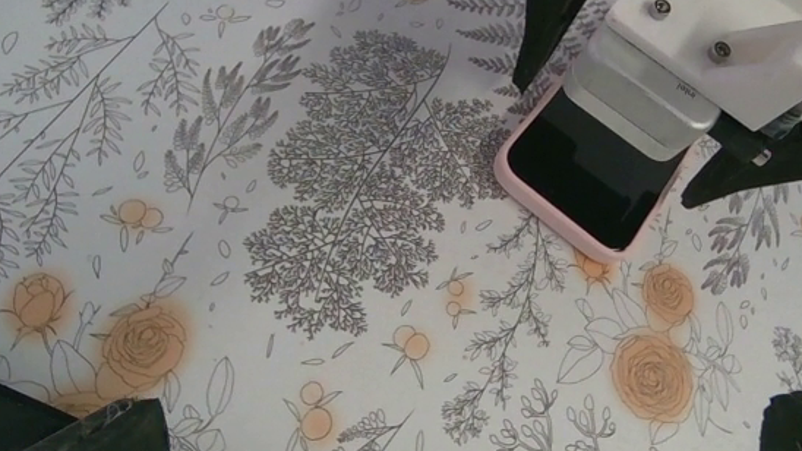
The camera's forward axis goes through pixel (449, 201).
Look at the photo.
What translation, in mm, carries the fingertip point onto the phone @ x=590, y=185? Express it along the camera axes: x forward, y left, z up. 197, -63, 42
